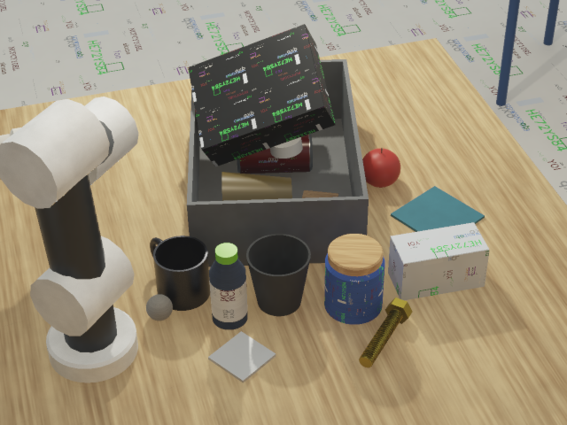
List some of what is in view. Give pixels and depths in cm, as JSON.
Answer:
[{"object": "box", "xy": [260, 96], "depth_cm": 174.5}, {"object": "tile", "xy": [435, 212], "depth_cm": 177.2}]

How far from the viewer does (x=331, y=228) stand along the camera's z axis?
5.404ft

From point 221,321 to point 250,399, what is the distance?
0.456 ft

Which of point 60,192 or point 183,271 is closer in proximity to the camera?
point 60,192

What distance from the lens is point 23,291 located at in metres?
1.65

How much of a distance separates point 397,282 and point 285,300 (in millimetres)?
170

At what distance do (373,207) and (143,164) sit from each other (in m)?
0.40

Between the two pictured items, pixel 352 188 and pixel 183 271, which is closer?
pixel 183 271

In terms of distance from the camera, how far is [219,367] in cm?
152.7

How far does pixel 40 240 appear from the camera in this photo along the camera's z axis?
1.74 metres

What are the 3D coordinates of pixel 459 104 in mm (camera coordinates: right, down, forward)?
(314, -194, 2014)

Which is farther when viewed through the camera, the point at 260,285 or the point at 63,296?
the point at 260,285

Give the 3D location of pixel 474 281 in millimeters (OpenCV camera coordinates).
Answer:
(276, 99, 1633)

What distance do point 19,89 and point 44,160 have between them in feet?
6.85

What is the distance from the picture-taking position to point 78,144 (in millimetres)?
1319

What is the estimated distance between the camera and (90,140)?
1333mm

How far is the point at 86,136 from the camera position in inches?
52.35

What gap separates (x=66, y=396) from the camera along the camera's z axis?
4.890 feet
